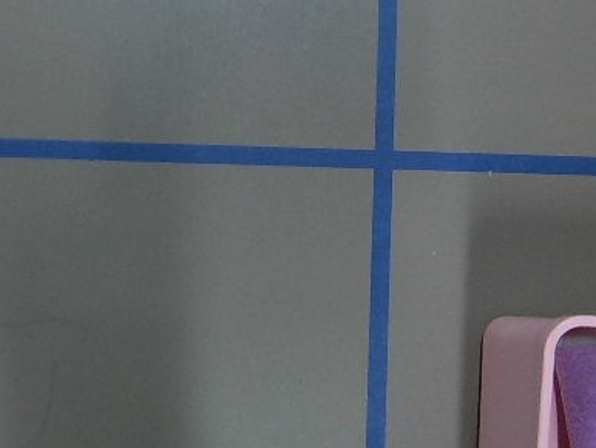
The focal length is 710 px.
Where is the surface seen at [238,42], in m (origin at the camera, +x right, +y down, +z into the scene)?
(-0.032, -0.096, 0.376)

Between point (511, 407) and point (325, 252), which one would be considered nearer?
point (511, 407)

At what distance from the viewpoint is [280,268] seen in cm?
37.3

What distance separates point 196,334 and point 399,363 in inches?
4.19

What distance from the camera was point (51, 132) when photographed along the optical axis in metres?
0.368

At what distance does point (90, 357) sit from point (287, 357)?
0.336ft

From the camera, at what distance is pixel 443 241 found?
0.379m

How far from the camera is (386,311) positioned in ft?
1.234

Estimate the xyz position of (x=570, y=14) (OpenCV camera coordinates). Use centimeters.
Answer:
(14.5, -11.2, 38.8)

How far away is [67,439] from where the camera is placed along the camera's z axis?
1.193 ft

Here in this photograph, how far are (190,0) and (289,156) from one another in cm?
9.8

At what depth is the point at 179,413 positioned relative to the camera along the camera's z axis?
368 mm

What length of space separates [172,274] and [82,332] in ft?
0.182

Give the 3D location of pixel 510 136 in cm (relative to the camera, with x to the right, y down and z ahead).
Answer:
(11.2, -4.6, 38.4)

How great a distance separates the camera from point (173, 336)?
0.369 m

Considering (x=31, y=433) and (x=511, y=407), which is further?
(x=31, y=433)

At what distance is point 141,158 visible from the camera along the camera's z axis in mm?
371

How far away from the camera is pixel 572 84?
38.7 centimetres

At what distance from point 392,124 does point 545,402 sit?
164mm

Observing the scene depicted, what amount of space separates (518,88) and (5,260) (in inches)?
11.19
